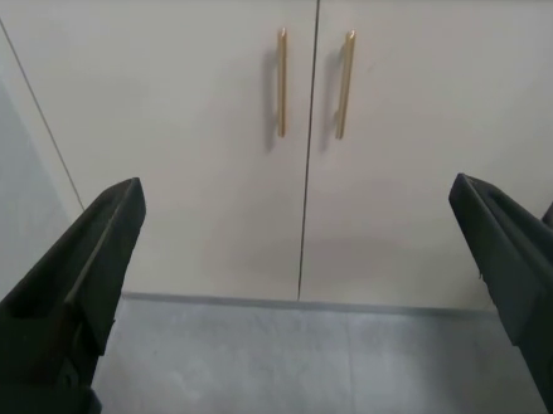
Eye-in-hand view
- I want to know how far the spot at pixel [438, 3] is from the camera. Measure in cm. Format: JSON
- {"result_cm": 47.4}
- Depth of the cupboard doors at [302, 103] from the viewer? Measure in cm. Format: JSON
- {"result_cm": 57.1}
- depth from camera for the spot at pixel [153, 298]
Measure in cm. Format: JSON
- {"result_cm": 101.0}
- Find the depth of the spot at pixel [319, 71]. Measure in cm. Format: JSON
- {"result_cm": 53.7}
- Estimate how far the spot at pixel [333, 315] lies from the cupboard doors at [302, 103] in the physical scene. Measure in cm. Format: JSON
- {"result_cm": 59.1}
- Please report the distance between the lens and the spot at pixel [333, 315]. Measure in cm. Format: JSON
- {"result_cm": 99.0}
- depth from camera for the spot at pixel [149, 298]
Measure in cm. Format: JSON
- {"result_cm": 101.1}
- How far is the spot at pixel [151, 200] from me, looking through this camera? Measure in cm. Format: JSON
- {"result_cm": 70.6}
